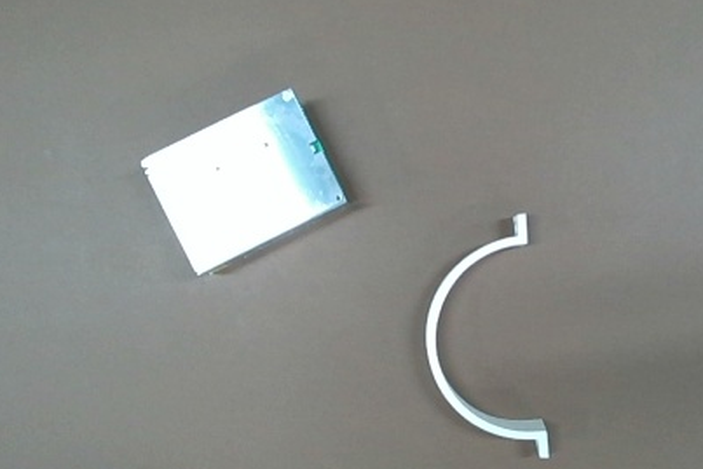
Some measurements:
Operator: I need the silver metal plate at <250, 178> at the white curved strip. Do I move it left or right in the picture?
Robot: right
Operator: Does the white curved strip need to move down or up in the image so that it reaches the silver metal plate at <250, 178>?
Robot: up
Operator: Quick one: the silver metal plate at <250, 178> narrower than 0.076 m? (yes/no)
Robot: no
